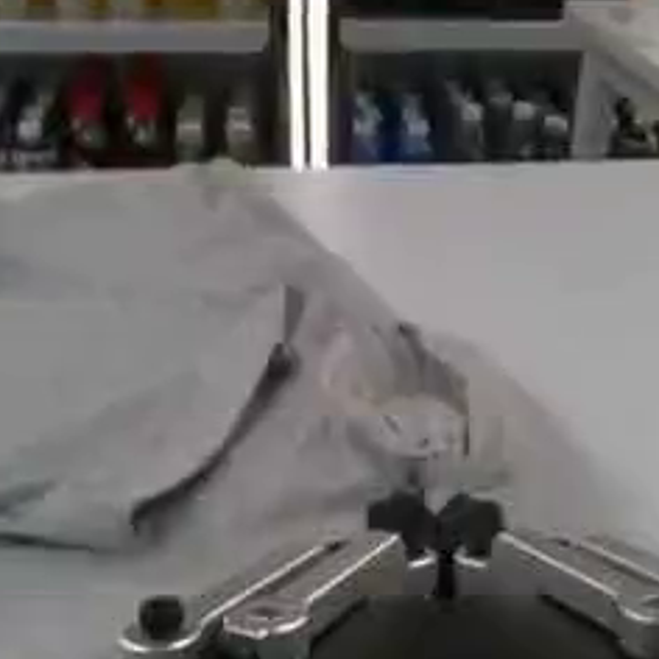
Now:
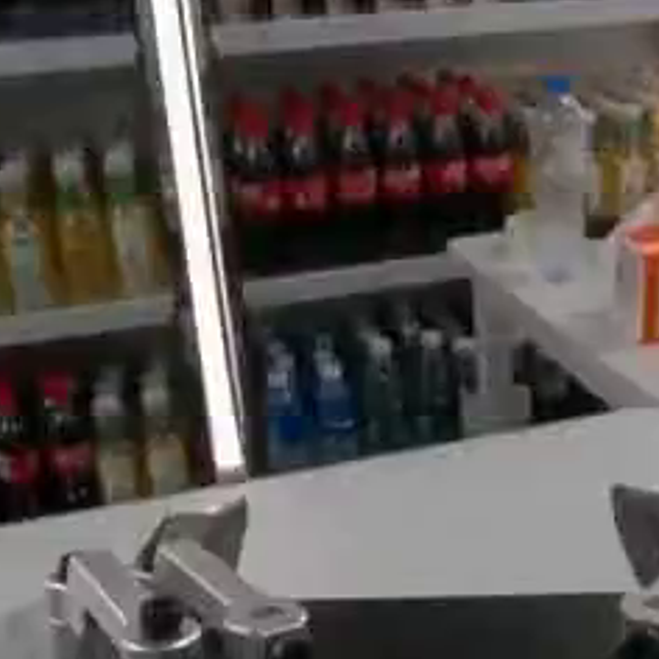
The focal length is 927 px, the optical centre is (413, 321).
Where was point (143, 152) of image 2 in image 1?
out of view
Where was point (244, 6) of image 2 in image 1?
out of view
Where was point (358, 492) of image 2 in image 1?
[490, 188]
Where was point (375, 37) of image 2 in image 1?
out of view
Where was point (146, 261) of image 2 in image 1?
out of view
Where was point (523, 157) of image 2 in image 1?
out of view
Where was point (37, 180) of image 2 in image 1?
out of view
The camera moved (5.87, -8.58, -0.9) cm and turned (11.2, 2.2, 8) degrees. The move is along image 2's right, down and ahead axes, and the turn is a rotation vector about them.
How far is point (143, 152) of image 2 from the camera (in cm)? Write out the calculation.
In image 1: out of view, so can't triangulate
Estimated depth: about 131.4 cm
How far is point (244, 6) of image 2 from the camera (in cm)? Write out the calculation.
In image 1: out of view, so can't triangulate
Estimated depth: about 129.9 cm
